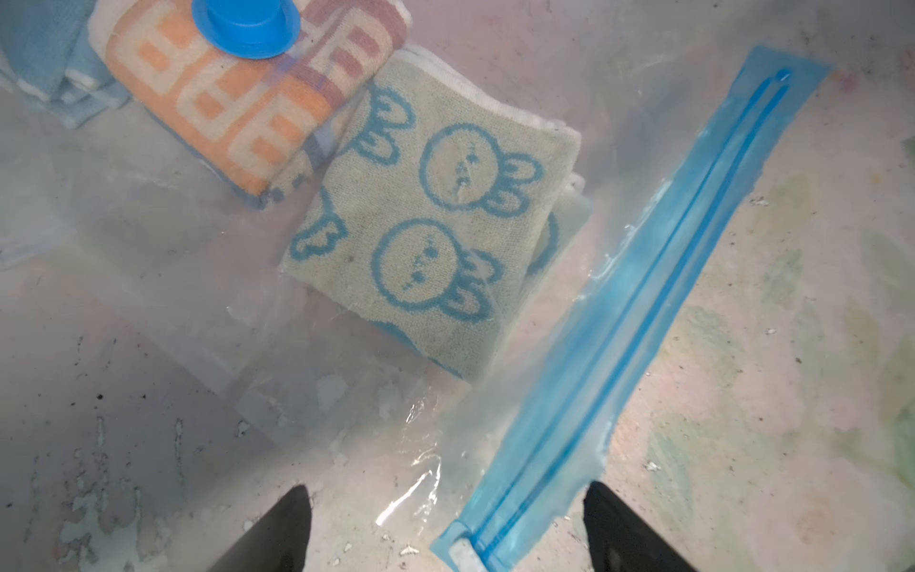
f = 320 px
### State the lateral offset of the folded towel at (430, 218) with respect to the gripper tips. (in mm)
10 mm left.

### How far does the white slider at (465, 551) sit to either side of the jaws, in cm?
1.1 cm right.

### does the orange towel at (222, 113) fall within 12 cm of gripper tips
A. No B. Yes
A

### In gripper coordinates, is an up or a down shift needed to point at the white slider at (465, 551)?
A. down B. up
A

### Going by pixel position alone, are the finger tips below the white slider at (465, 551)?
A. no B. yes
A

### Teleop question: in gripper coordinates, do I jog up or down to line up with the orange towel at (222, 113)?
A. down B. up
B

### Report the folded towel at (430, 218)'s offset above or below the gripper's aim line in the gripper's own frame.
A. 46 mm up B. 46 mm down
A

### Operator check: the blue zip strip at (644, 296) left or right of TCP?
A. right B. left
A

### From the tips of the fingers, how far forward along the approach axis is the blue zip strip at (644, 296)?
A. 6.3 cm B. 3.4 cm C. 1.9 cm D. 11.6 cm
D

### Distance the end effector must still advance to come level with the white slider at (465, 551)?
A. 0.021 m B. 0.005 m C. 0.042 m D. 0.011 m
C

